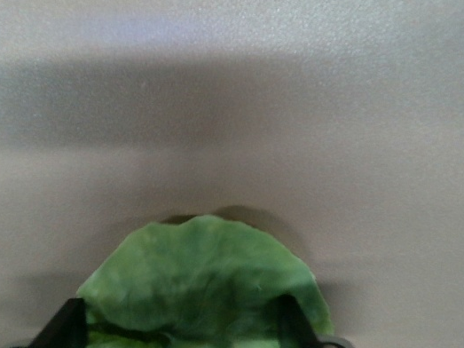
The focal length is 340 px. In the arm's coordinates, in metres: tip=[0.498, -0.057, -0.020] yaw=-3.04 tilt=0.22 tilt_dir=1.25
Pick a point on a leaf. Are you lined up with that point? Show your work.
Leaf: at (202, 316)
Where the gripper would land: (182, 304)
Error right in the image ≈ 0.012 m
Error up in the image ≈ 0.013 m, after correcting for the viewing angle (in raw pixels, the point is below the landing spot)
Image right, in the arm's axes = (cos(yaw), sin(yaw)) = (cos(-3.04), sin(-3.04)) = (-0.995, -0.101)
Image up, in the arm's axes = (-sin(yaw), cos(yaw)) = (0.101, -0.995)
Move = error right × image right + error up × image up = 0.012 × (-0.995, -0.101) + 0.013 × (0.101, -0.995) = (-0.011, -0.014) m
Target = tip + move = (0.498, -0.057) + (-0.011, -0.014) = (0.487, -0.071) m
Length of the move = √((-0.011)² + (-0.014)²) = 0.018 m
Lined up (within 0.02 m)? 0.018 < 0.02, so yes
